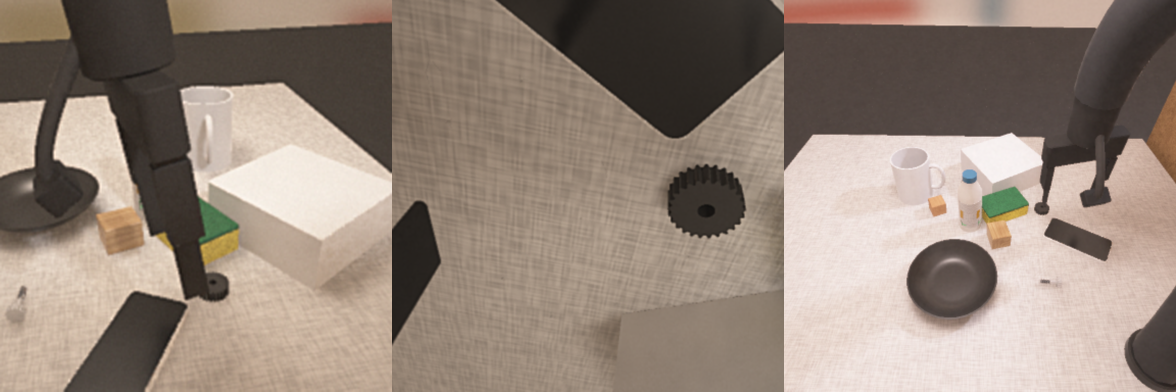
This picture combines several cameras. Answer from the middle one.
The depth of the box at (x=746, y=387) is 205 mm.
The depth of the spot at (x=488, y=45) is 169 mm.
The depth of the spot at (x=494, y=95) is 184 mm.
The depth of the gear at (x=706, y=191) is 182 mm.
